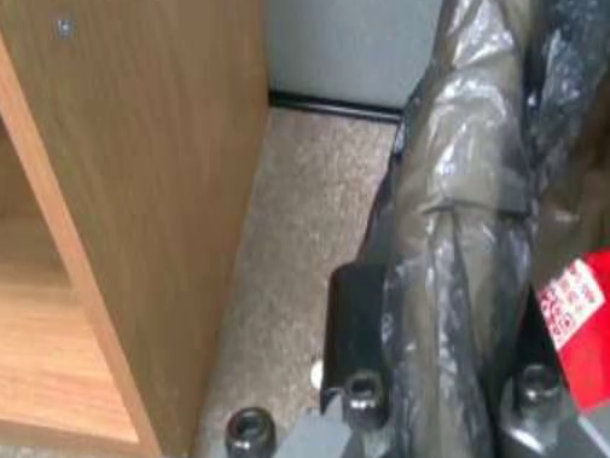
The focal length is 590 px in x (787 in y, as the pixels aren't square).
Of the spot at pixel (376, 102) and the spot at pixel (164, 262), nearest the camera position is the spot at pixel (164, 262).
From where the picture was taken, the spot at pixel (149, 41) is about 322 millimeters away.
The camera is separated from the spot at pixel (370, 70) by 587 millimeters.
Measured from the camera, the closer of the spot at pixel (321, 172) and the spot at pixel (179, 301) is the spot at pixel (179, 301).
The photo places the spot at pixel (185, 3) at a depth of 367 millimeters.
